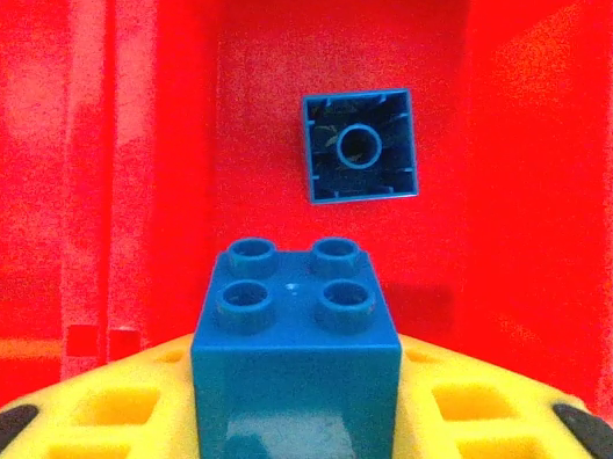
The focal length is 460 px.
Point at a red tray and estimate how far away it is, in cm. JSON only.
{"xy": [120, 56], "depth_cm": 9.9}
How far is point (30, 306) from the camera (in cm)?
17.8
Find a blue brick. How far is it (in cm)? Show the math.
Position in the image: (295, 348)
Edge pixels: (192, 348), (399, 348)
Span in pixels = 399 - 192 = 207 px
True span ≈ 3.0 cm
Depth = focal length · true span / span in pixels = 460 · 3.0 / 207 = 6.7 cm
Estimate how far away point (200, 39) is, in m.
0.143
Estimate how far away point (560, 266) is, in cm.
11.9
